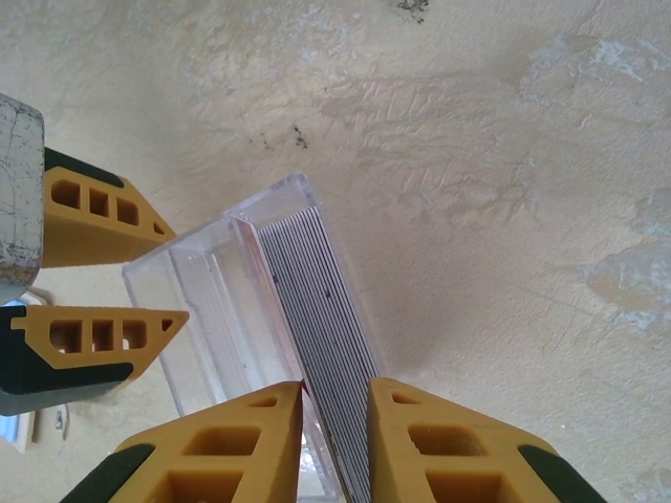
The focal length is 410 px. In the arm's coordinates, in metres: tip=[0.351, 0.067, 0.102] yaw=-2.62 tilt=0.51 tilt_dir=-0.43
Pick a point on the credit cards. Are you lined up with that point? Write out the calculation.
Credit cards: pixel (316, 284)
Spot straight below the gripper: (349, 380)
Offset right in the image ≈ -0.009 m
Offset up in the image ≈ 0.024 m
Image right, in the arm's axes = (cos(yaw), sin(yaw)) = (cos(-2.62), sin(-2.62)) = (-0.867, -0.498)
Image up, in the arm's axes = (-sin(yaw), cos(yaw)) = (0.498, -0.867)
Move = offset right × image right + offset up × image up = -0.009 × (-0.867, -0.498) + 0.024 × (0.498, -0.867) = (0.020, -0.016) m
Goal = tip + move = (0.351, 0.067) + (0.020, -0.016) = (0.371, 0.051) m
Distance to move = √(0.020² + (-0.016)²) = 0.026 m
Lined up (within 0.02 m)? 0.026 ≥ 0.02, so no
